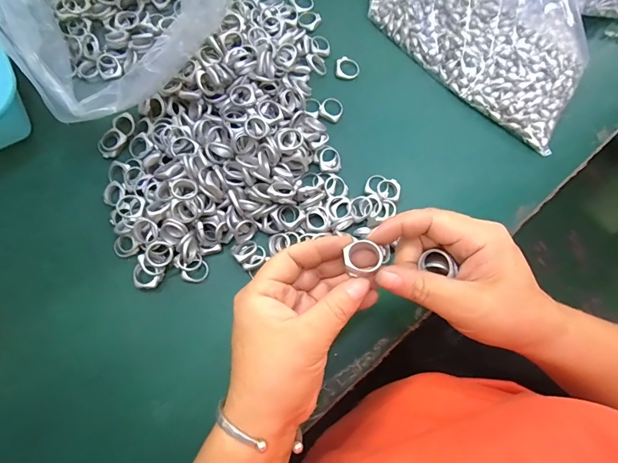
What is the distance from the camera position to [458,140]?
368 mm

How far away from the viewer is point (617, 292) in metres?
0.99

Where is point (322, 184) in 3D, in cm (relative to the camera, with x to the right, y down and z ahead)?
(1.2, -4.1, 34.2)

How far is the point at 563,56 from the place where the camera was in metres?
0.36

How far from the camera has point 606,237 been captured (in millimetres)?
1037

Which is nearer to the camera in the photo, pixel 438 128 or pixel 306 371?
pixel 306 371

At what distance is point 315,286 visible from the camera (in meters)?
0.26

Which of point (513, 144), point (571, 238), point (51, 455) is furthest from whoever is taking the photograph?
point (571, 238)

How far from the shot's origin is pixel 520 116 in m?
0.36

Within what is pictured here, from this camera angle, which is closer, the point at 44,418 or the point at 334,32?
the point at 44,418

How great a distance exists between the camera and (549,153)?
0.36 meters

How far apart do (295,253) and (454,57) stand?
0.876ft

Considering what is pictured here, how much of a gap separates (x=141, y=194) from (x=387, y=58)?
0.877ft

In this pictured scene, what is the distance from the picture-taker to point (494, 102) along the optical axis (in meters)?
0.36

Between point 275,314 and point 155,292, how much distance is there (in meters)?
0.15

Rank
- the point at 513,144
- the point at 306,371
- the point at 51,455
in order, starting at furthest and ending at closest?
the point at 513,144 → the point at 51,455 → the point at 306,371

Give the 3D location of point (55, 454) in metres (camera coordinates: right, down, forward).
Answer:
(-0.196, 0.172, 0.298)

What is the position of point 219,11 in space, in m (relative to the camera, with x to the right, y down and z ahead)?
(-0.081, -0.201, 0.353)

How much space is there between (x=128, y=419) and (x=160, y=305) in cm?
8.9

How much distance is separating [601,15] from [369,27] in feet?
0.76

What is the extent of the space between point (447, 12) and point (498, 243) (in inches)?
10.78

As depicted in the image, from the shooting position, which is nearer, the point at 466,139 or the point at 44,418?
the point at 44,418

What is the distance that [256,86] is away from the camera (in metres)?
0.35
